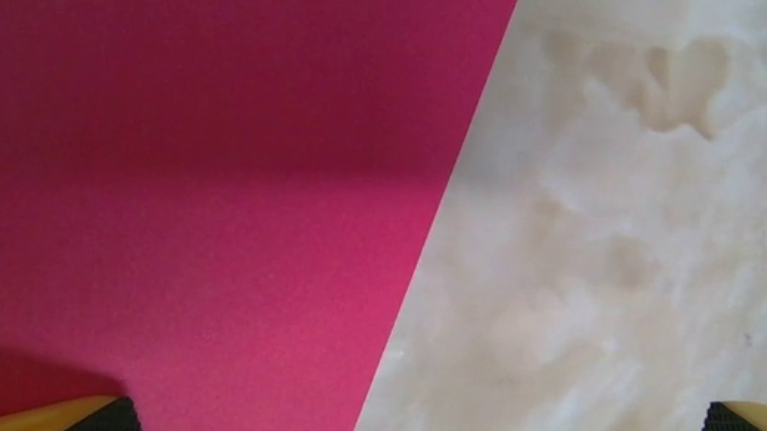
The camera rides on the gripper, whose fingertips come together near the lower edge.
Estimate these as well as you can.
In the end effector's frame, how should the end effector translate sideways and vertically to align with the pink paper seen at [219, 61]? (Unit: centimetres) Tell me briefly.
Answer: Shift 2.8 cm to the left and 5.5 cm up.
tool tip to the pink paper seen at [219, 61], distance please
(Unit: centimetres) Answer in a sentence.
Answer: From the end effector fingertips to the pink paper seen at [219, 61] it is 6.4 cm.
